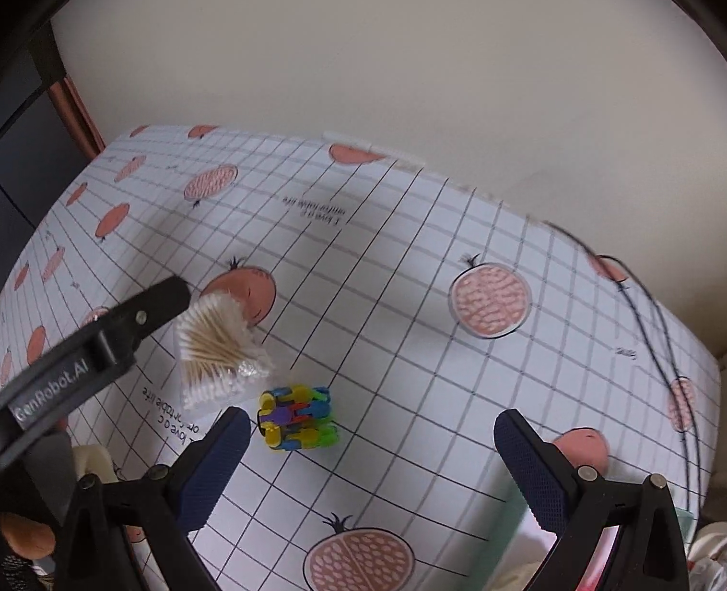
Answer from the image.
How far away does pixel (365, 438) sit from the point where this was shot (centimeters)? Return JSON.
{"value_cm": 16.1}
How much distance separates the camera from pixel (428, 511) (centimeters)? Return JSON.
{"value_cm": 13.7}
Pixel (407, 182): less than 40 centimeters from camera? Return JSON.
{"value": true}
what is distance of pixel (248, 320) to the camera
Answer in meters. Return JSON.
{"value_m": 0.202}
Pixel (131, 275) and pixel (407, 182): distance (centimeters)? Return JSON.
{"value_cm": 29.1}
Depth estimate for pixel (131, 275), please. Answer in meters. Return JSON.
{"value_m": 0.232}
